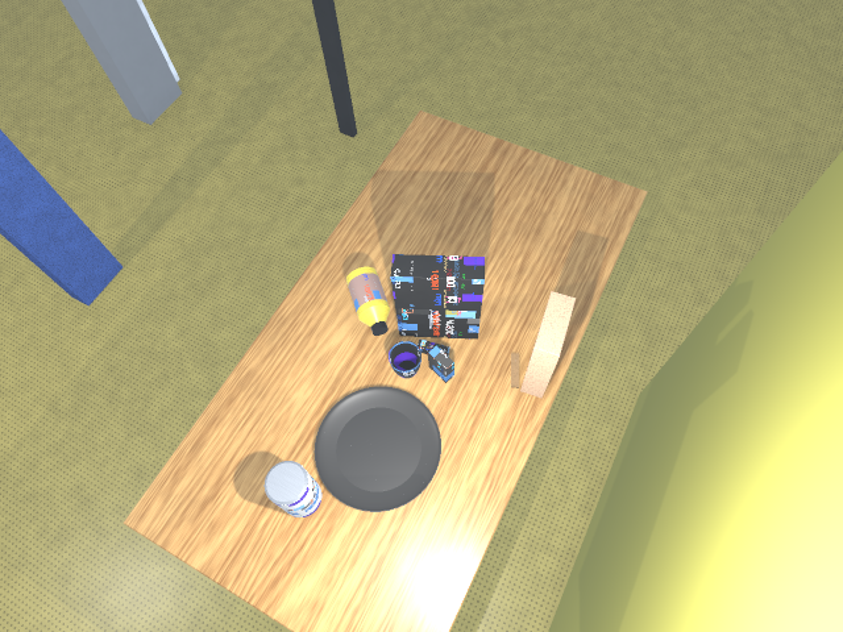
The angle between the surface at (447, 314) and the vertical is 0°.
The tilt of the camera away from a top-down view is 28°.
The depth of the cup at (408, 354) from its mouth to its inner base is 6 centimetres.
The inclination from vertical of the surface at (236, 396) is 90°.
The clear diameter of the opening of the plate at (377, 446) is 22 centimetres.
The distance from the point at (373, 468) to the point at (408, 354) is 21 centimetres.
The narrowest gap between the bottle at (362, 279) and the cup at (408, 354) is 5 centimetres.
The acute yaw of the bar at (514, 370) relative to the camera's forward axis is 8°.
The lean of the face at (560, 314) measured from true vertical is 90°.
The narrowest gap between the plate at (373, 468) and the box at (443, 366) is 6 centimetres.
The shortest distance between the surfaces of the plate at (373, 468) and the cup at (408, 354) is 2 centimetres.
